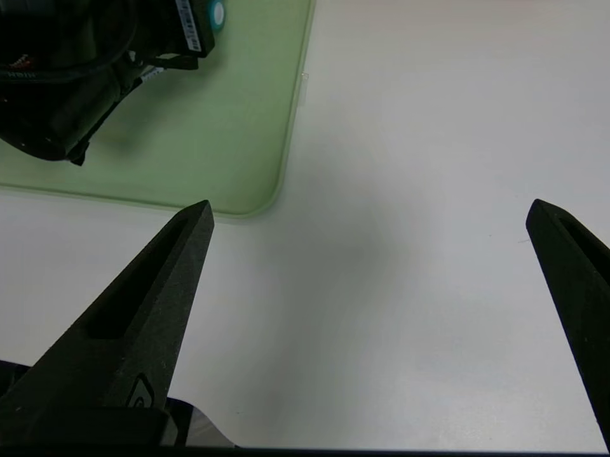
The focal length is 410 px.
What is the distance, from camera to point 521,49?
0.328 m

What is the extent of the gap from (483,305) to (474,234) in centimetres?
5.3

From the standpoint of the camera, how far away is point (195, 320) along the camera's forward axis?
335 millimetres

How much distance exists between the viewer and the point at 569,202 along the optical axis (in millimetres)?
296

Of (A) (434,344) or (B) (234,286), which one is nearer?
(A) (434,344)

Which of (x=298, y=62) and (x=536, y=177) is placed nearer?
(x=536, y=177)

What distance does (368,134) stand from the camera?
33.8 centimetres

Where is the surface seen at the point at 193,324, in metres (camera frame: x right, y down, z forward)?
(-0.088, 0.076, 0.334)

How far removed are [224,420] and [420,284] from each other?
18.0 centimetres

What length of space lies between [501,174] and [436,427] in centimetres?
19.4

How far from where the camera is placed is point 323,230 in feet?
1.078

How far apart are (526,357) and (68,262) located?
14.75 inches

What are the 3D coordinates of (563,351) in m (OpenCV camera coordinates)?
(0.182, 0.087, 0.277)

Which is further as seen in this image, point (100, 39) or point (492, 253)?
point (492, 253)

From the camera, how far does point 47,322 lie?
35.9 centimetres

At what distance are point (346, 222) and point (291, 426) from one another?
0.158 metres

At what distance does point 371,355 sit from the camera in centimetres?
30.2

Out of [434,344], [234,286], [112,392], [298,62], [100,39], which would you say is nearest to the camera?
[112,392]

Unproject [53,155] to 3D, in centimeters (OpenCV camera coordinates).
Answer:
(-14.9, -4.4, 25.6)

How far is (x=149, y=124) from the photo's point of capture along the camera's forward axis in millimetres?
377

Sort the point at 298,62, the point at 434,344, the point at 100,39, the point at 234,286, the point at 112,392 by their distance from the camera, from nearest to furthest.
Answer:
the point at 112,392 < the point at 100,39 < the point at 434,344 < the point at 234,286 < the point at 298,62

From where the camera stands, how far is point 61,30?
0.675ft

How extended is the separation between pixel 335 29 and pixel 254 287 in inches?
9.26
